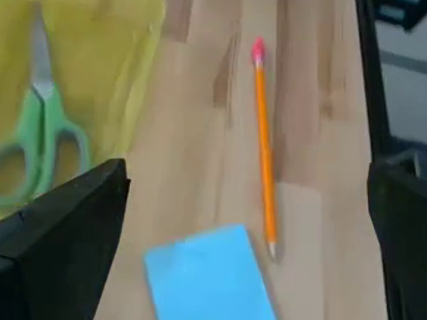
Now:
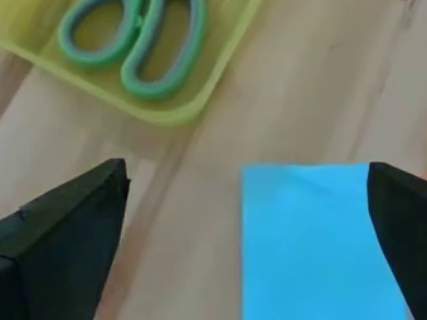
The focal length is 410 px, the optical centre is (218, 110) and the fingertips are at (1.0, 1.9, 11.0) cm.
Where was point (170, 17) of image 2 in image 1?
[62, 153]
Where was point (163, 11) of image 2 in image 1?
[56, 151]
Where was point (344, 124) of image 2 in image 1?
[205, 202]
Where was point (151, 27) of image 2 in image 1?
[51, 164]
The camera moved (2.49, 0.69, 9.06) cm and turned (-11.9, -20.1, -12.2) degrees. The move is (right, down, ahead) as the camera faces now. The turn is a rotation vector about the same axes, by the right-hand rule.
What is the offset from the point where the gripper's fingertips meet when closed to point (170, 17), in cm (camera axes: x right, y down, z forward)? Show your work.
Same point in image 1: (62, 153)
Lens distortion: small
With the camera's turn undone = (62, 153) rotated by (11.9, 20.1, 12.2) degrees = (215, 50)
Shift in x = 215 - 170 = 45 px
Pixels from centre = 215 - 218 = -3 px
Depth = (focal length * move right - pixels from centre * move ahead) / shift = (410 * 2.49 - (-3) * 9.06) / 45 = (1020.9 - (-27.18)) / 45 = 1048.08 / 45 = 23.3 cm
Right of the camera = (x - centre x) * depth / focal length = (170 - 218) * 23.3 / 410 = -2.7 cm
Down from the camera = (y - centre y) * depth / focal length = (17 - 110) * 23.3 / 410 = -5.3 cm
Offset = (right, down, depth) - fingertips = (-2.7, -5.3, 23.3) - (1.0, 1.9, 11.0) = (-3.7, -7.2, 12.3) cm
Between the fingers? no
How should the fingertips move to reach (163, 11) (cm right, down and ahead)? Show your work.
Same point in image 1: (56, 151)
Lens distortion: small
With the camera's turn undone = (56, 151) rotated by (11.9, 20.1, 12.2) degrees = (211, 47)
Shift in x = 211 - 163 = 48 px
Pixels from centre = 211 - 218 = -7 px
Depth = (focal length * move right - pixels from centre * move ahead) / shift = (410 * 2.49 - (-7) * 9.06) / 48 = (1020.9 - (-63.42)) / 48 = 1084.32 / 48 = 22.6 cm
Right of the camera = (x - centre x) * depth / focal length = (163 - 218) * 22.6 / 410 = -3.0 cm
Down from the camera = (y - centre y) * depth / focal length = (11 - 110) * 22.6 / 410 = -5.5 cm
Offset = (right, down, depth) - fingertips = (-3.0, -5.5, 22.6) - (1.0, 1.9, 11.0) = (-4.0, -7.4, 11.6) cm
Between the fingers? no
